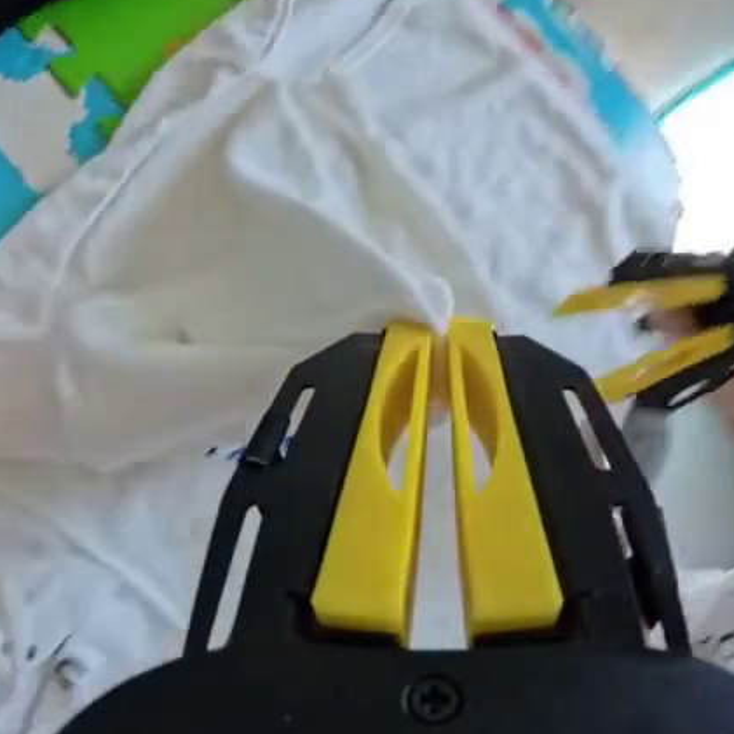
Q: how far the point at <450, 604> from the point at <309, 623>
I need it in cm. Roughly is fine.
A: 32 cm
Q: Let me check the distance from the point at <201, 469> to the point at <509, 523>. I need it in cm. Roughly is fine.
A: 27 cm
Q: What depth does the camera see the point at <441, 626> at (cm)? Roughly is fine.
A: 34 cm
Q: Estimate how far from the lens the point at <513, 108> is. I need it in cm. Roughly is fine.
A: 49 cm
